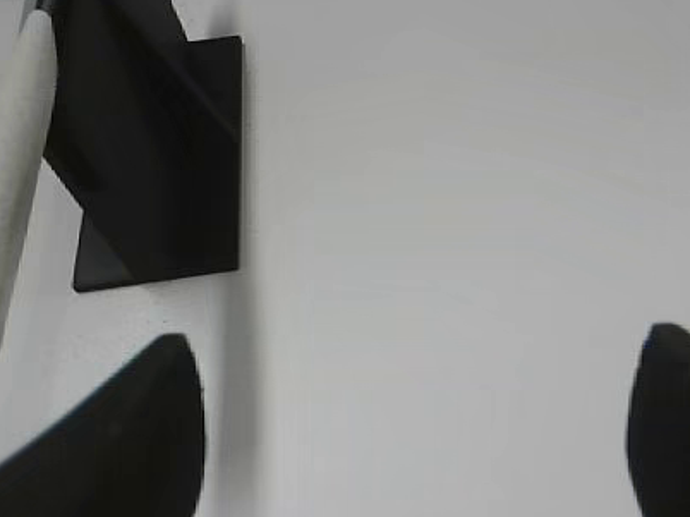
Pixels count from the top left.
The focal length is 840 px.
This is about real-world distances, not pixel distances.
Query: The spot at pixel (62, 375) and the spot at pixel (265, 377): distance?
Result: 0.092 m.
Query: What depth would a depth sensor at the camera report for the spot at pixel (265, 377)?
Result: 0.378 m.
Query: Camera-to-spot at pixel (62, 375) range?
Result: 0.396 m.
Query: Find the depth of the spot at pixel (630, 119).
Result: 0.418 m.
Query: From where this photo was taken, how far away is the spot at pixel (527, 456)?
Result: 0.340 m.
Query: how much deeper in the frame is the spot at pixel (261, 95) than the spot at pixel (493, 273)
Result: 0.082 m.
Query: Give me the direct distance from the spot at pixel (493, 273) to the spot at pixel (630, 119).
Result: 0.115 m.
